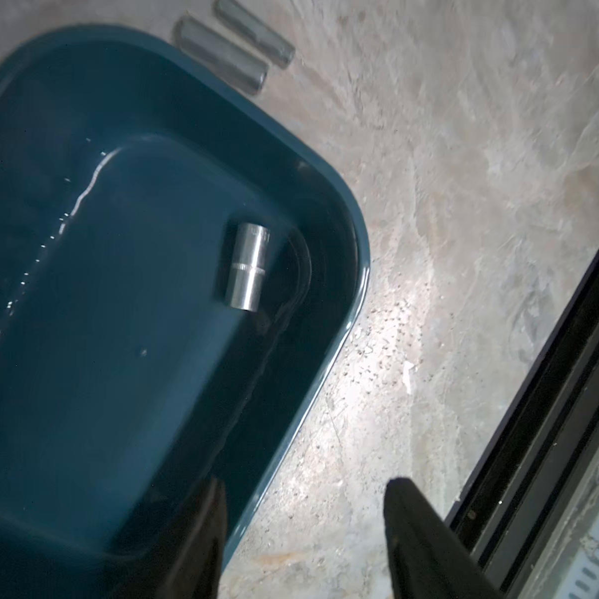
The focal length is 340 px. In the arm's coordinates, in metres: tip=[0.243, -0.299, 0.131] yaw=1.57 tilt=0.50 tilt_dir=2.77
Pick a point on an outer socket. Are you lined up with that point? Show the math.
Outer socket: at (249, 254)
Spot straight below the gripper: (278, 415)
Error right in the picture ≈ -0.012 m
Error up in the picture ≈ 0.077 m
Picture right, in the arm's axes = (cos(yaw), sin(yaw)) = (cos(1.57), sin(1.57)) = (0.001, 1.000)
Picture up, in the arm's axes = (-sin(yaw), cos(yaw)) = (-1.000, 0.001)
Move = error right × picture right + error up × picture up = -0.012 × (0.001, 1.000) + 0.077 × (-1.000, 0.001) = (-0.077, -0.012) m
New position = tip + move = (0.243, -0.299) + (-0.077, -0.012) = (0.166, -0.311) m
Distance to move = √((-0.077)² + (-0.012)²) = 0.078 m
Lined up (within 0.02 m)? 0.078 ≥ 0.02, so no
